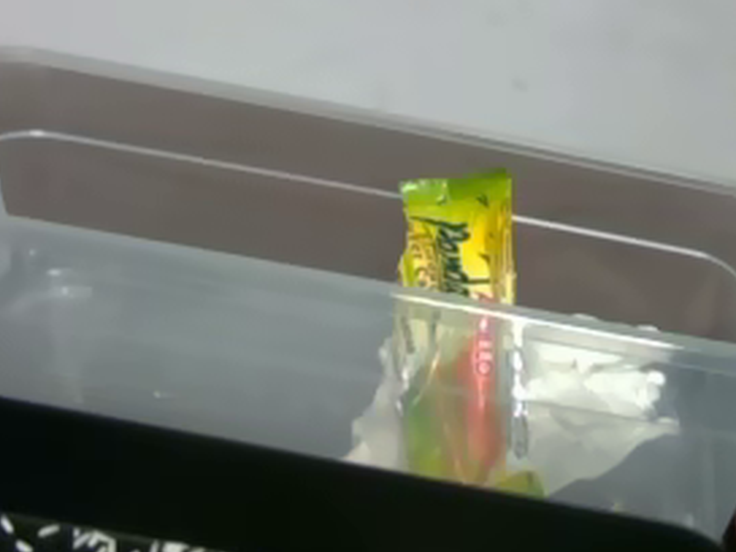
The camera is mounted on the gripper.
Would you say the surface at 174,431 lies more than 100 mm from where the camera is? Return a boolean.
true
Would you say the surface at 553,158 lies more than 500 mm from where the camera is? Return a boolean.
false
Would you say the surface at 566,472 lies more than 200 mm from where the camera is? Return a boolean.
true
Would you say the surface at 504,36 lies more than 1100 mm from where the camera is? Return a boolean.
false
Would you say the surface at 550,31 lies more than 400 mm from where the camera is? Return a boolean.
true
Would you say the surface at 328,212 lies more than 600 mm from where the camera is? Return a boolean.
false
